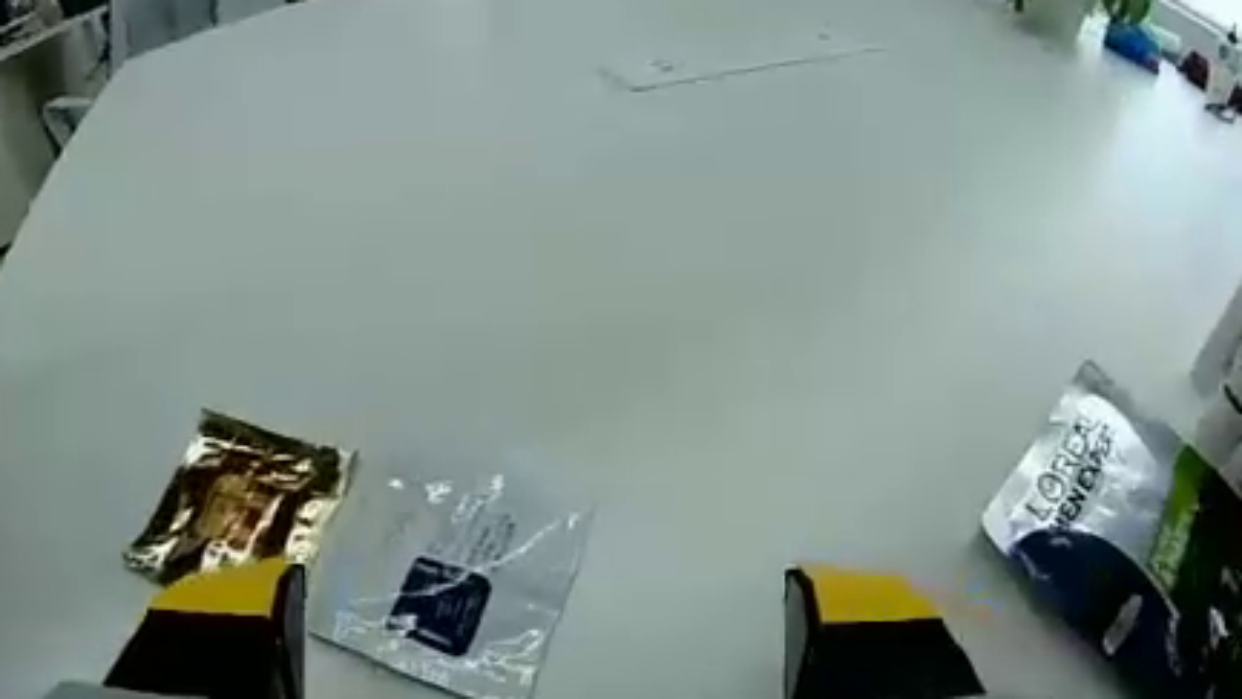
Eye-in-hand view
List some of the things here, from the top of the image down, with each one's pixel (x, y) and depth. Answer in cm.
office chair: [61, 116], 120.9 cm
gold foil packet: [240, 493], 16.9 cm

